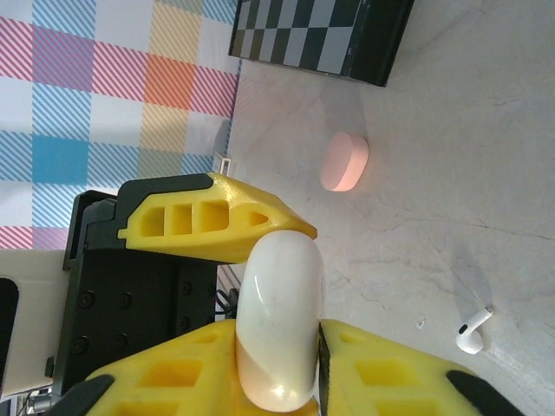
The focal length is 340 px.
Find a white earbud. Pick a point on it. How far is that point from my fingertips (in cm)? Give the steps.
Where the fingertips would meet: at (278, 337), depth ≈ 9.3 cm
White earbud: at (469, 340), depth ≈ 22.1 cm
Forward = object depth - fingertip depth = 22.1 - 9.3 = 12.8 cm
Right of the fingertips ≈ 12.7 cm
Down from the fingertips ≈ 5.1 cm
Total distance = sqrt(forward^2 + right^2 + down^2) = sqrt(12.8^2 + 12.7^2 + 5.1^2) = 18.7 cm
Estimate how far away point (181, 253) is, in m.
0.120
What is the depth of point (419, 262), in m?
0.269
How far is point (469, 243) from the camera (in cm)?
23.3
